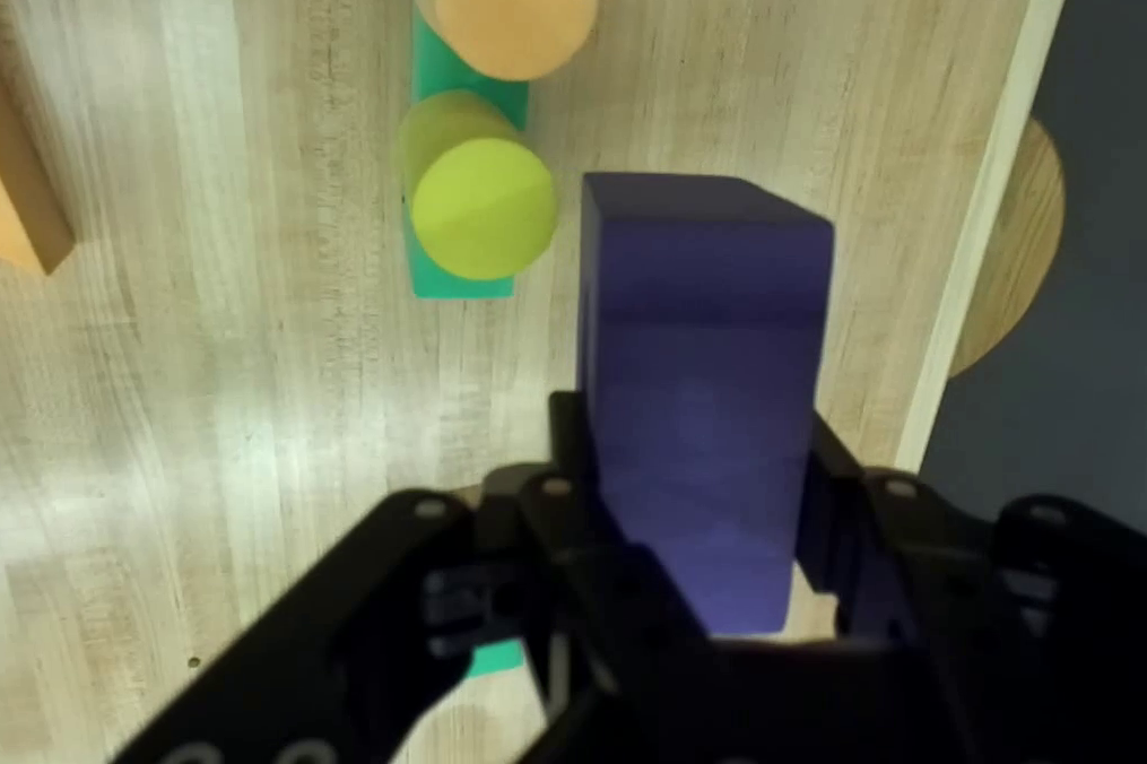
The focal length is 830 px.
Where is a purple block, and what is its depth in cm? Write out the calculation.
Pixel: (705, 253)
Endpoints: (589, 400), (813, 408)
Size in pixels = √((813 − 589)² + (408 − 400)²) = 224 px
Real size ≈ 3.9 cm
Depth = focal length × real size ÷ size in pixels = 830 × 3.9 ÷ 224 = 14.5 cm
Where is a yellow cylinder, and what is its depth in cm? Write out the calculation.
Pixel: (474, 174)
Endpoints: (407, 197), (549, 171)
Size in pixels = √((549 − 407)² + (197 − 171)²) = 144 px
Real size ≈ 3.7 cm
Depth = focal length × real size ÷ size in pixels = 830 × 3.7 ÷ 144 = 21.3 cm
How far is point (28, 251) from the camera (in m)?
0.309
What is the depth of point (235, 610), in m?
0.447
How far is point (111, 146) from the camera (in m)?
0.334
